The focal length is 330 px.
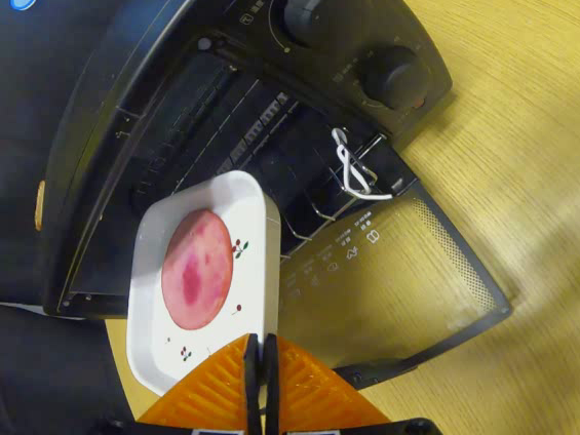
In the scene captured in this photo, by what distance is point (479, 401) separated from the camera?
16.0cm

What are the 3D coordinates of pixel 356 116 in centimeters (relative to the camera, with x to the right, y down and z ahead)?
(4.0, -6.8, 18.5)

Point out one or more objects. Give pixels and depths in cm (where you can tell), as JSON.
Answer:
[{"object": "white square plate", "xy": [155, 320]}, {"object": "black toaster oven", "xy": [263, 33], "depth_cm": 11.6}, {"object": "wire rack", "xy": [273, 146]}]

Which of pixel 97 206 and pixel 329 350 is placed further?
pixel 329 350

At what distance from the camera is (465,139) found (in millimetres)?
213

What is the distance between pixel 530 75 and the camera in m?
0.175

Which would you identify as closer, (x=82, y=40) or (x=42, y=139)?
(x=82, y=40)

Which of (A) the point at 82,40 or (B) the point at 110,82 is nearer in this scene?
(B) the point at 110,82

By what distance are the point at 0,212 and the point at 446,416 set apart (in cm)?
84.7

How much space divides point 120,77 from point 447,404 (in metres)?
0.299

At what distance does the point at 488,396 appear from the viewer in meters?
0.157

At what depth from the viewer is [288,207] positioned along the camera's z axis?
10.06 inches

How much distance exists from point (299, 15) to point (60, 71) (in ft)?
1.735

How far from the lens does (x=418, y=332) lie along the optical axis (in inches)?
7.98

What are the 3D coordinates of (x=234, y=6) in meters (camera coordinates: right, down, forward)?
(-0.020, -0.093, 0.101)

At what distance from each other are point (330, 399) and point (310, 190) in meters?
0.173

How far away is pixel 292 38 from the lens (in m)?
0.123

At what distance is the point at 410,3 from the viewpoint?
25.0 centimetres
